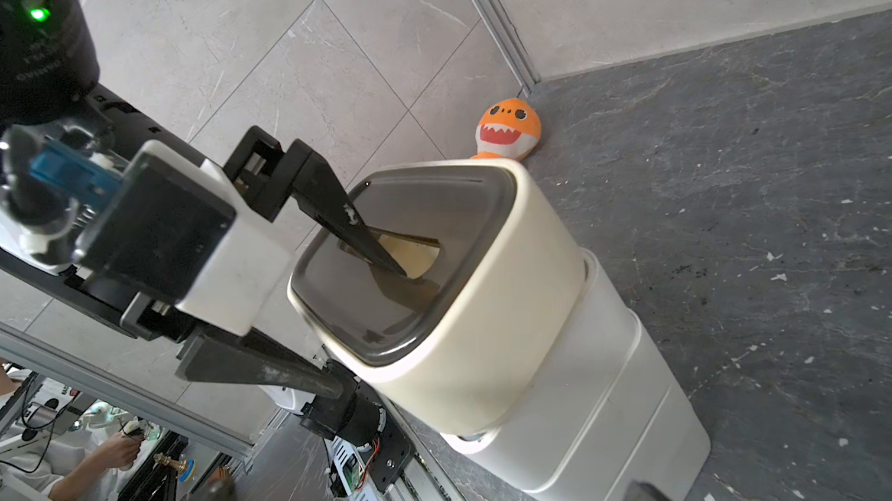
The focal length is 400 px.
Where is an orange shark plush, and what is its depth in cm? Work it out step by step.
Position in the image: (509, 130)
Endpoints: (477, 126), (541, 131)
Size in the image = √((541 − 477)² + (131 − 126)²) = 64 px
Actual size ≈ 11.9 cm
Depth = focal length × actual size ÷ size in the image = 400 × 11.9 ÷ 64 = 74.4 cm
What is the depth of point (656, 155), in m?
0.555
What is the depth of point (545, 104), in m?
0.839
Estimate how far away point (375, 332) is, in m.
0.177
